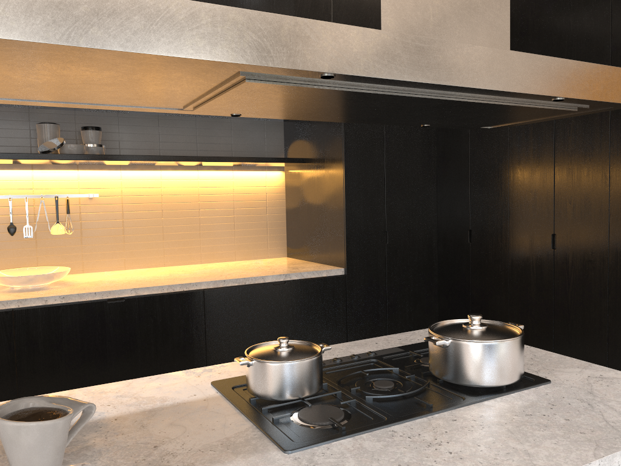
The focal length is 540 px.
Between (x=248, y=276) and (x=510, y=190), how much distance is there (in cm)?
191

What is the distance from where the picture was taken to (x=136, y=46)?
32.2 inches

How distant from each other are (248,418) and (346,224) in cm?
279

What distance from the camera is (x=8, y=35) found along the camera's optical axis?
0.74m

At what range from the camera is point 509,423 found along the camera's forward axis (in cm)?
123

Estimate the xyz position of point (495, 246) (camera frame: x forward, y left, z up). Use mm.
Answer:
(3880, -1337, -94)

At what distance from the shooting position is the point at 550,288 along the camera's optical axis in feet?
11.5

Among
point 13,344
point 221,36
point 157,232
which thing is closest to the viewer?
point 221,36

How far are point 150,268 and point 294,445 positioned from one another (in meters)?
3.41

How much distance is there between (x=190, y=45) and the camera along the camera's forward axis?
2.81 ft

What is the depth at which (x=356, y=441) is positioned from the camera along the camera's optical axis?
45.5 inches

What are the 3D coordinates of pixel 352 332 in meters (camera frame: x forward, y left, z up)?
(4.06, -0.32, -0.75)

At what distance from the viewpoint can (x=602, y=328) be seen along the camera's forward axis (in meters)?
3.19

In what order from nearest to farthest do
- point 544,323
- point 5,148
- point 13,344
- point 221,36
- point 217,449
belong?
point 221,36 → point 217,449 → point 13,344 → point 544,323 → point 5,148

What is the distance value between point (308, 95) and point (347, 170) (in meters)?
2.85

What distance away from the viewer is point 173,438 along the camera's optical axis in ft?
3.91

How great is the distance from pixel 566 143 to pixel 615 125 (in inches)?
12.5

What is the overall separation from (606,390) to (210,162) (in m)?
3.34

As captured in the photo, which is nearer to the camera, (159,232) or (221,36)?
(221,36)

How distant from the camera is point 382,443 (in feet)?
3.75

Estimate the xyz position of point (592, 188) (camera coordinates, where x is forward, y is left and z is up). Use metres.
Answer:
(3.20, -1.68, 0.27)

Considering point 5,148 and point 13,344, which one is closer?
point 13,344

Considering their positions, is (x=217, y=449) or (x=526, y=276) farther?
(x=526, y=276)
